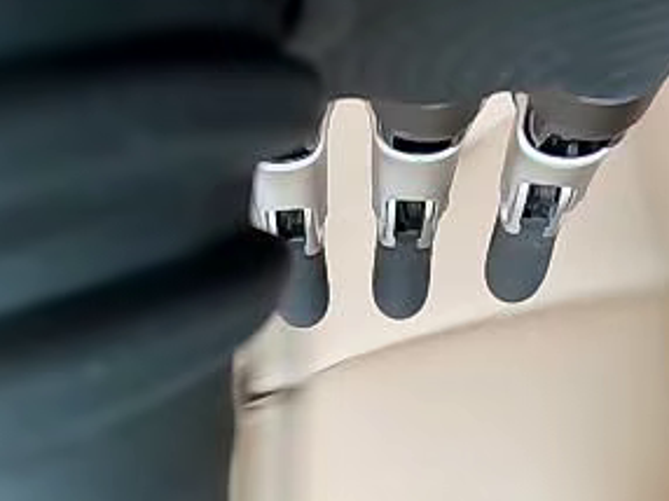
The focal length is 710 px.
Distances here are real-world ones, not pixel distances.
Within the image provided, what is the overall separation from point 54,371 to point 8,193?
18mm

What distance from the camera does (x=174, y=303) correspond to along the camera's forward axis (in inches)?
2.39

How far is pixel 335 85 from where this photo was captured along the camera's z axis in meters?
0.080

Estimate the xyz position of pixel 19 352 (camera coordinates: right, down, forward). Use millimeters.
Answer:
(-25, 8, 56)

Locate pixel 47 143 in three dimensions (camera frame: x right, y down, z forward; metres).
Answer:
(-0.017, -0.006, 0.045)

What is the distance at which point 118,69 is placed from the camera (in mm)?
44

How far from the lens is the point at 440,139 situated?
15.2cm

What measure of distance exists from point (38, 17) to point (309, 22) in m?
0.021

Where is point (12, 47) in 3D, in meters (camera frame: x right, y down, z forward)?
(-0.018, -0.011, 0.043)

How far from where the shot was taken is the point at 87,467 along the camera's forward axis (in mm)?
63

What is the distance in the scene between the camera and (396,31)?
0.228 ft

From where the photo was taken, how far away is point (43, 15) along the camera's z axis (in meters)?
0.043

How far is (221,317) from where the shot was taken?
0.210ft

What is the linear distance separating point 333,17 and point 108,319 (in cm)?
3.0

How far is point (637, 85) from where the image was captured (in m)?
0.089

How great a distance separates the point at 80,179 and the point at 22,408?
23mm
